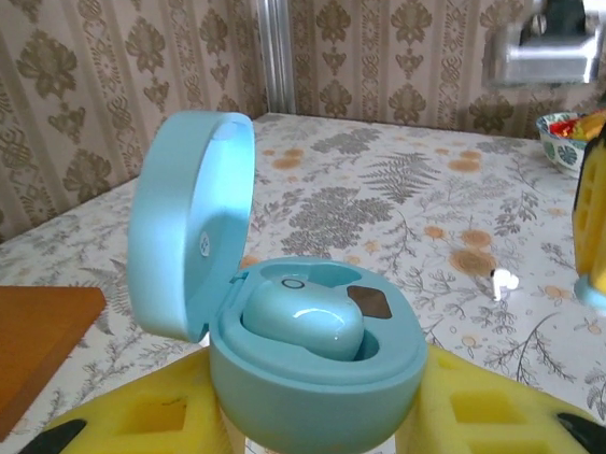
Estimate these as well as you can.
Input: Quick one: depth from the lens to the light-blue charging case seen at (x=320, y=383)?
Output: 6.0 centimetres
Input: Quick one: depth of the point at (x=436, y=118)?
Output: 71.8 centimetres
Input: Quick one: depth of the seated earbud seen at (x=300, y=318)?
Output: 6.7 centimetres
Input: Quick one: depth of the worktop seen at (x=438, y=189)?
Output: 48.6 centimetres
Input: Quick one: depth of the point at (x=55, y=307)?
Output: 32.5 centimetres
